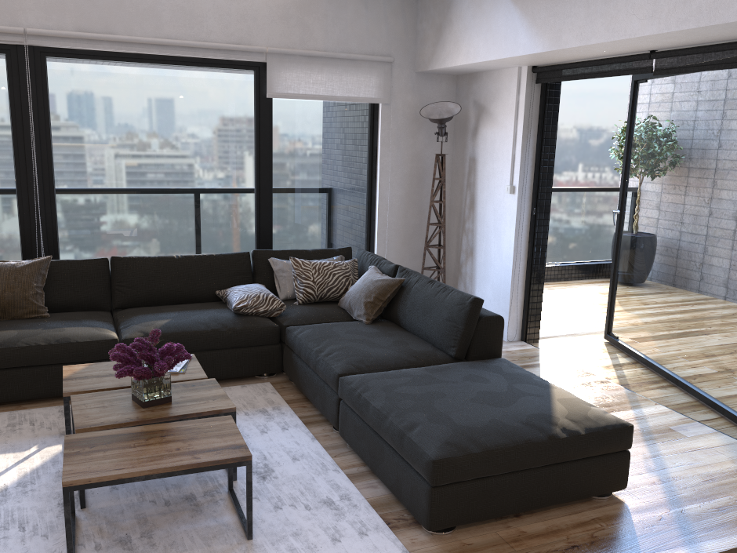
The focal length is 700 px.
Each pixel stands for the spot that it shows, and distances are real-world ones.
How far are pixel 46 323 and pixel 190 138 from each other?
1.79 metres

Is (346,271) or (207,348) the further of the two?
(346,271)

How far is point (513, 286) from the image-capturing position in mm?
5304

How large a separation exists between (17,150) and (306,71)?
2132mm

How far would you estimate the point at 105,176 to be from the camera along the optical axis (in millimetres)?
5028

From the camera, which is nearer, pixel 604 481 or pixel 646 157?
pixel 604 481

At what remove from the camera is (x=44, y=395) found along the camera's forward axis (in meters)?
3.90

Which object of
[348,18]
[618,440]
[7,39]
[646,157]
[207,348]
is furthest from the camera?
[348,18]

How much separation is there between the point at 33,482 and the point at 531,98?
400 cm

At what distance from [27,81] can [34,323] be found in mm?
1666

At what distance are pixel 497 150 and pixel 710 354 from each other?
2.15 metres

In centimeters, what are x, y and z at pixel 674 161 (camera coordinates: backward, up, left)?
(-468, 77, -205)

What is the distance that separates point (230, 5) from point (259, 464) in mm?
3412

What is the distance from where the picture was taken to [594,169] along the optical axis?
4148 centimetres

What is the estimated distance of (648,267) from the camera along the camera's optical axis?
5.00 metres

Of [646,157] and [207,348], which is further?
[646,157]

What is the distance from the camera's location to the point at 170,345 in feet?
9.81

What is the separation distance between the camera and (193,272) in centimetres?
481

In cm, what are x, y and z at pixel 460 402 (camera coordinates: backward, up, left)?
(-309, -56, -41)

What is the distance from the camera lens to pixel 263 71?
5300 millimetres

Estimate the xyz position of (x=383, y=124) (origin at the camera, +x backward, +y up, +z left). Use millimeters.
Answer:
(-5709, 1241, -118)

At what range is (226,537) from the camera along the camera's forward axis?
2.64 m

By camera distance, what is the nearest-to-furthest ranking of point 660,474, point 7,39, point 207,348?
point 660,474 < point 207,348 < point 7,39
